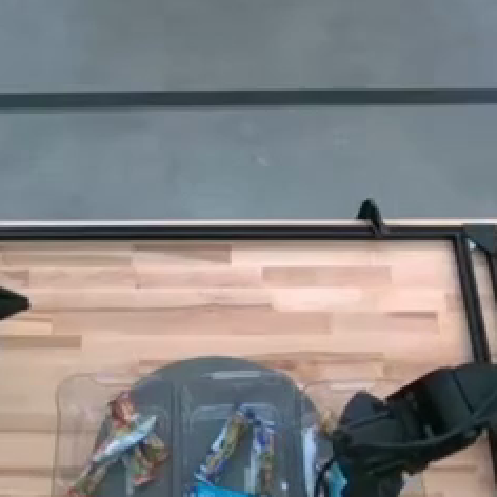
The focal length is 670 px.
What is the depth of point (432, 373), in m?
0.684
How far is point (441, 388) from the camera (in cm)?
66.7
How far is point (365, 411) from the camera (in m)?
0.819
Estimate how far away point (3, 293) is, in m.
0.766
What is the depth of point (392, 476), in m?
0.820
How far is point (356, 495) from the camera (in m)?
0.795
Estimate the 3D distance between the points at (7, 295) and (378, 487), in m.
0.491
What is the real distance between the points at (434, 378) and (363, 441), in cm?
9.7
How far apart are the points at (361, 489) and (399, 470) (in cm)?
5.7
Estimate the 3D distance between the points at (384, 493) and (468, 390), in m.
0.197
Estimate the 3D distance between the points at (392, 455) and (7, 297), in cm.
46.0
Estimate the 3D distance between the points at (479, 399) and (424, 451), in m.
0.081
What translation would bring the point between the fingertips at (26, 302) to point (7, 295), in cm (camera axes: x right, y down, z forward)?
-1.6, -0.6, -2.3
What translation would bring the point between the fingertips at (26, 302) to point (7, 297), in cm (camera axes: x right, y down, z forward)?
-1.4, -0.4, -2.9
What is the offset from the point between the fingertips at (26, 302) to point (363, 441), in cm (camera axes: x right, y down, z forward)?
37.5, 14.8, -9.7
